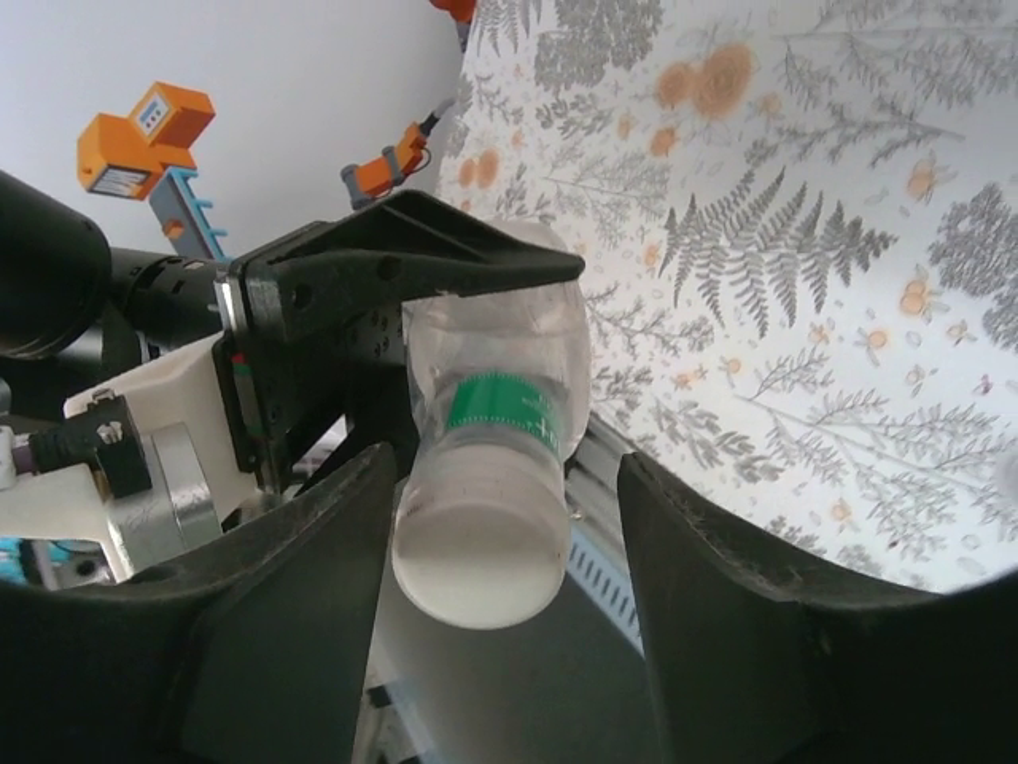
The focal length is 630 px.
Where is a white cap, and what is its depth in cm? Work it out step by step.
Pixel: (482, 524)
Opposite edges: (481, 444), (481, 627)
Span in the image = 627 − 444 = 183 px
Real span ≈ 4.2 cm
Distance from the camera = focal length × real span / span in the image = 630 × 4.2 / 183 = 14.5 cm
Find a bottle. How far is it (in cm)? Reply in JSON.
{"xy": [497, 362], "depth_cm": 19.5}
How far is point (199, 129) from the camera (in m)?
0.635
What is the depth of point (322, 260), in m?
0.183
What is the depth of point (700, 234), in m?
0.423
